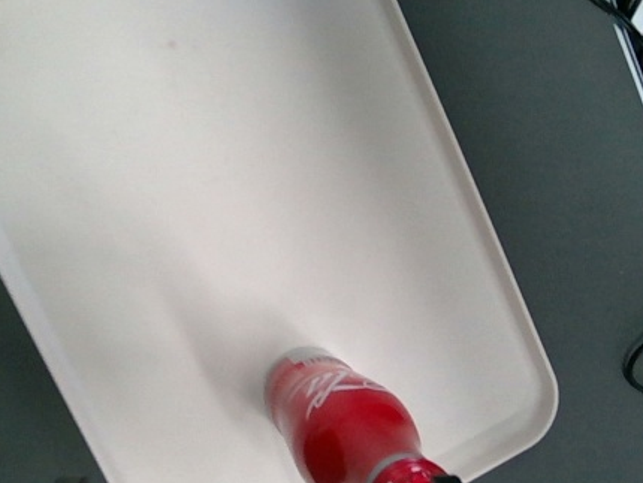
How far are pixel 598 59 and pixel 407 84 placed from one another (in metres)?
0.127

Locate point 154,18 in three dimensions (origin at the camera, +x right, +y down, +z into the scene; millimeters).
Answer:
(-89, -119, 312)

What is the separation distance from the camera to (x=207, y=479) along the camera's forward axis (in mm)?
306

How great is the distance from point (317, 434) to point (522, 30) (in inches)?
10.67

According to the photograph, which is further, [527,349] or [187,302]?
[527,349]

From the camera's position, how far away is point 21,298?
28.9 cm

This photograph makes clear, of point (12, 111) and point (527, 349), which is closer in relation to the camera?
point (12, 111)

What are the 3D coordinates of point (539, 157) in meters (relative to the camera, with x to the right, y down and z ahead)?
(0.131, -0.050, 0.360)

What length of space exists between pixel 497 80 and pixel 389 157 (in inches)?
3.28

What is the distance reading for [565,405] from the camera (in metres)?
0.357

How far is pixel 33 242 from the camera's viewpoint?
292 millimetres

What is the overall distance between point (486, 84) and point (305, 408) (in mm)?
223

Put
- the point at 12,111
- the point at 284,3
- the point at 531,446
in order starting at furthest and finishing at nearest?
the point at 531,446
the point at 284,3
the point at 12,111

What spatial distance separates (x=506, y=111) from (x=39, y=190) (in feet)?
0.881

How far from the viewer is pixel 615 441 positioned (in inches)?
14.29

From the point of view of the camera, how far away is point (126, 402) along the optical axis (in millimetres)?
298

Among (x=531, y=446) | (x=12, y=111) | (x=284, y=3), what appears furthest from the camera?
(x=531, y=446)

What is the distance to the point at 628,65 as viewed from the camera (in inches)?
14.80

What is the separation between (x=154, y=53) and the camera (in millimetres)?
311

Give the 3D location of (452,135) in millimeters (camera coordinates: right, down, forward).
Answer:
(75, -60, 342)

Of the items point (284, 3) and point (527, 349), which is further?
point (527, 349)

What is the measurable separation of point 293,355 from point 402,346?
0.064 metres

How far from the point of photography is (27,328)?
290 mm
